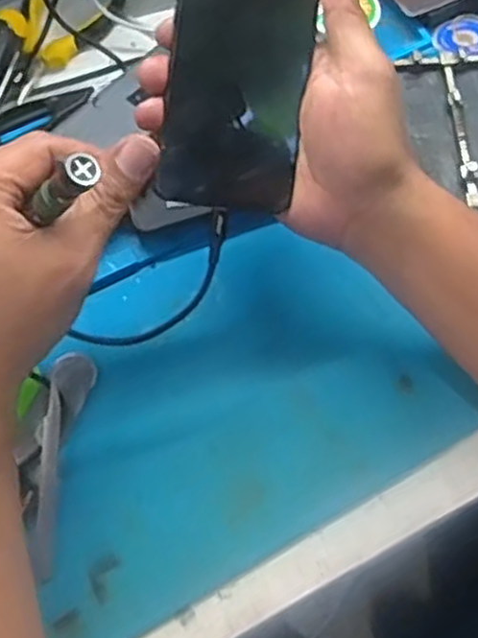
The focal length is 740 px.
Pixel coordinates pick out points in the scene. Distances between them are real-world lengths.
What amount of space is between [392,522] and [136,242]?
0.225 meters

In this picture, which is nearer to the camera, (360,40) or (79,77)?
(360,40)

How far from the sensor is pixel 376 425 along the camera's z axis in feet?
1.453

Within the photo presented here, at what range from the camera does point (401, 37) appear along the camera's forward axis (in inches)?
20.37

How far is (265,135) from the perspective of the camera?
374 mm

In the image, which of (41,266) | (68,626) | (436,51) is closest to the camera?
(41,266)

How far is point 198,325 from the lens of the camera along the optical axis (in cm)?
46.6

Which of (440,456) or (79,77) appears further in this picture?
(79,77)

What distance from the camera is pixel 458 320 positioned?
37.2 centimetres

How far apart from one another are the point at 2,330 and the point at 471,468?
26.7 cm

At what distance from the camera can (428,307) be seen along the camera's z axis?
1.236ft

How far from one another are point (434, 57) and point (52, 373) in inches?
12.95

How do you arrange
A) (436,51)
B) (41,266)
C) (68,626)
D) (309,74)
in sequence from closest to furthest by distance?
(41,266) < (309,74) < (68,626) < (436,51)

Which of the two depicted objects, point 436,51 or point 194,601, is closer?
point 194,601

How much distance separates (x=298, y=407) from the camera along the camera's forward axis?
453mm

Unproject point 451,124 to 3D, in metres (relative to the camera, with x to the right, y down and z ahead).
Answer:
(0.145, -0.132, 0.480)

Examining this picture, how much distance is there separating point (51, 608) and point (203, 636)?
80 millimetres

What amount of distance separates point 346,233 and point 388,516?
16.2 cm

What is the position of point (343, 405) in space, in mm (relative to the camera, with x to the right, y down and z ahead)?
(62, 49, 449)

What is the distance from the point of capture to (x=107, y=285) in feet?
1.551

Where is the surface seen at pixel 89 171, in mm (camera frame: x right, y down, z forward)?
(-61, -61, 301)

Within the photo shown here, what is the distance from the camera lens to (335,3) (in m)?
0.339

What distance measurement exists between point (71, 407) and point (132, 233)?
111 millimetres
